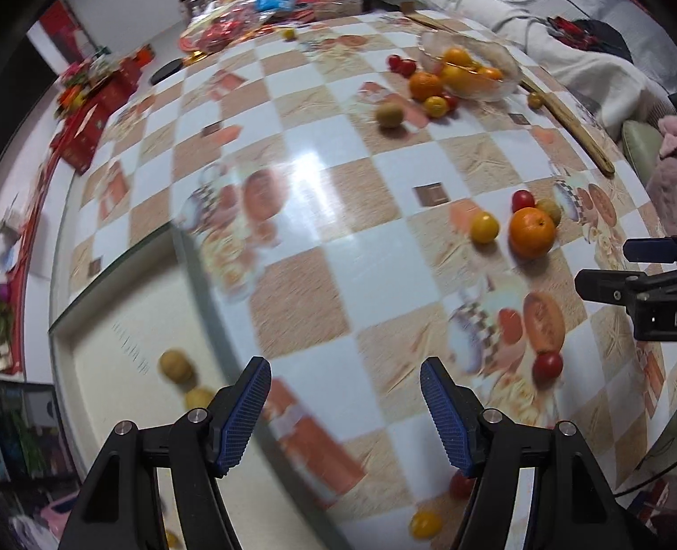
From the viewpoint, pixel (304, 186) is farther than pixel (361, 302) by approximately 3 cm.
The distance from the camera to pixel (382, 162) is 22 cm.
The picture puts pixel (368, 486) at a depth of 14 cm.
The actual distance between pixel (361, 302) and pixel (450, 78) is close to 24 cm.
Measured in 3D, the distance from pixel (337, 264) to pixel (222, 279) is 9 cm.
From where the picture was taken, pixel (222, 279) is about 20 cm away.
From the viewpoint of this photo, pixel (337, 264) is 19 cm away.
